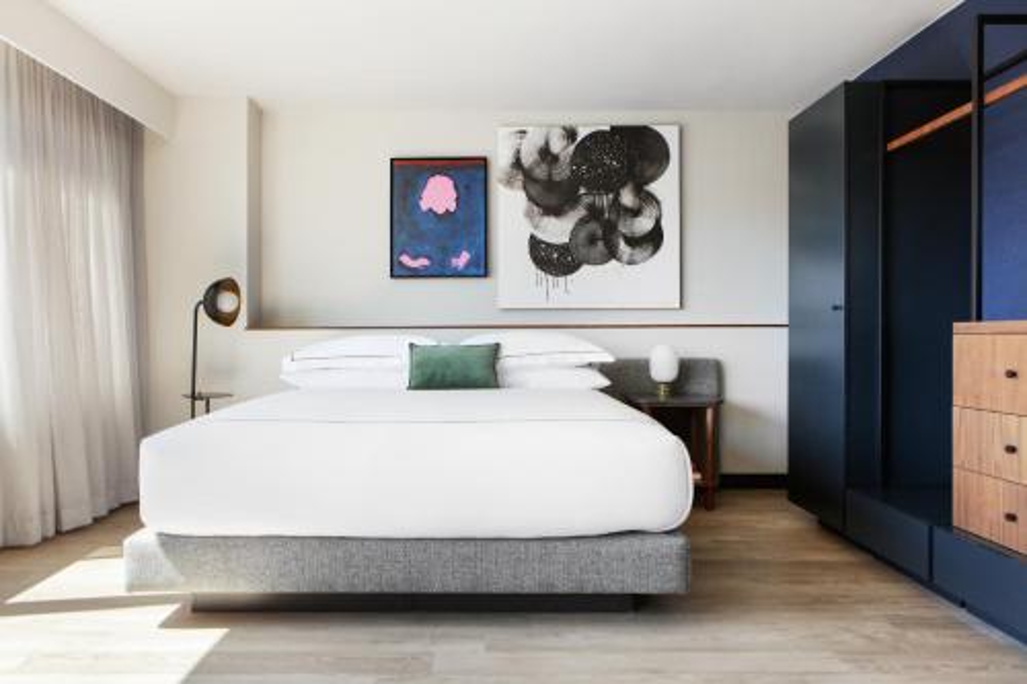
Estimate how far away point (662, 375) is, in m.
3.850
